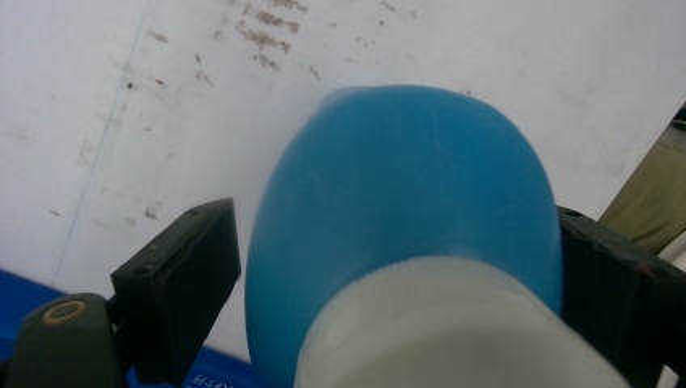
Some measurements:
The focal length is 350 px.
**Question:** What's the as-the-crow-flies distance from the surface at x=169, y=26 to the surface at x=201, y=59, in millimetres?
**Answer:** 23 millimetres.

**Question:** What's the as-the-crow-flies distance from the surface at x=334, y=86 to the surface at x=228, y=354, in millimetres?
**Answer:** 193 millimetres.

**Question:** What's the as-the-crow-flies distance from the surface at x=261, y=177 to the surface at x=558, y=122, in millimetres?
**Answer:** 183 millimetres.

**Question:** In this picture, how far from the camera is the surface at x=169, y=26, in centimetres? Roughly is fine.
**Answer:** 19 centimetres.

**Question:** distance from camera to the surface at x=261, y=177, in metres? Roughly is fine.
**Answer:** 0.21 metres.

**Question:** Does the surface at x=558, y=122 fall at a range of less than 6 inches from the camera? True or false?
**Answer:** False.

